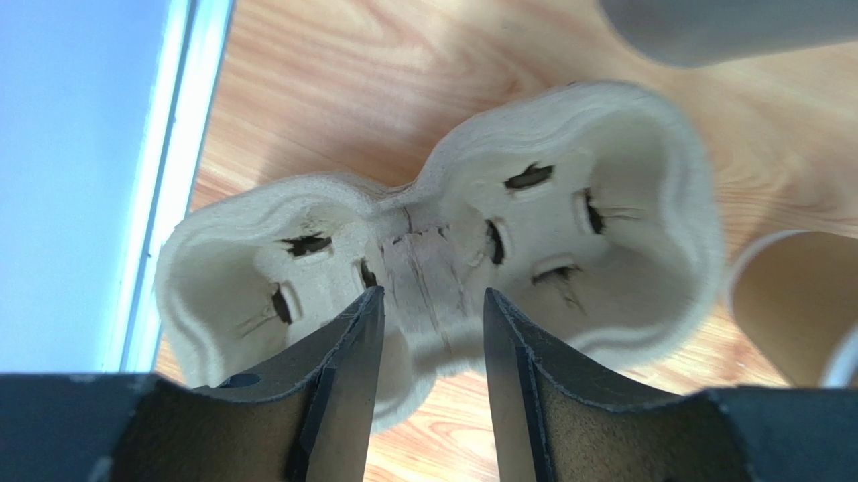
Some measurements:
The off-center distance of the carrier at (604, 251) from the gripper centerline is three inches to the right.
